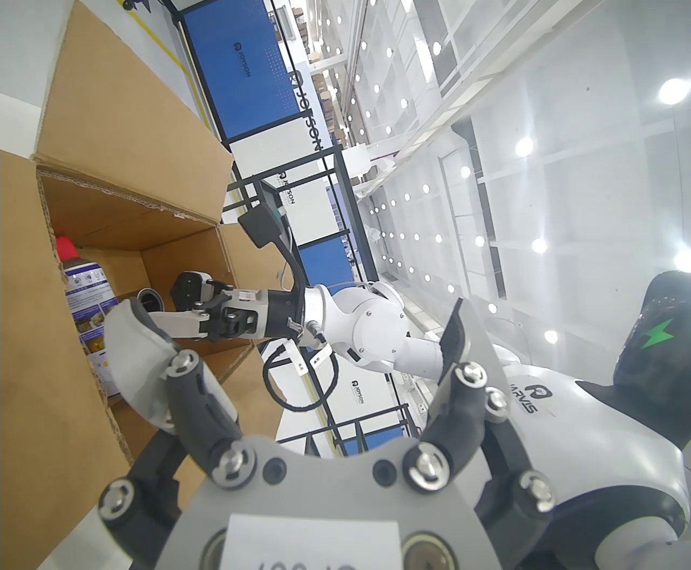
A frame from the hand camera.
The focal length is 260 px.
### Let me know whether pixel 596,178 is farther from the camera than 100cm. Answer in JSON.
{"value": true}

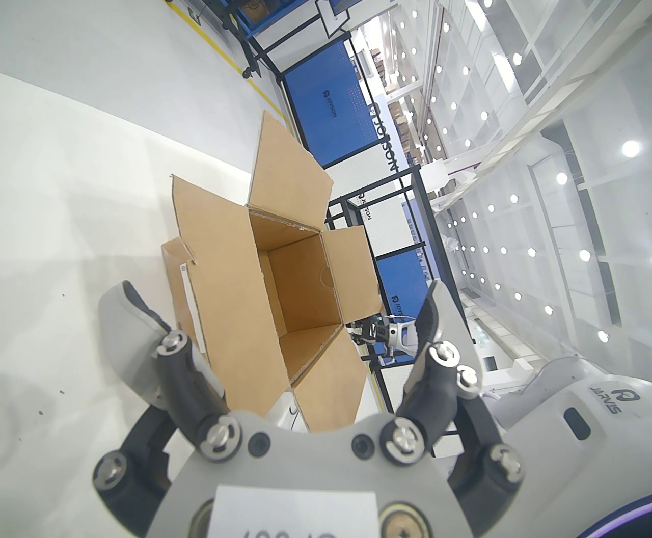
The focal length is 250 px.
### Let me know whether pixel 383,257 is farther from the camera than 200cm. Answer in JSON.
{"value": true}

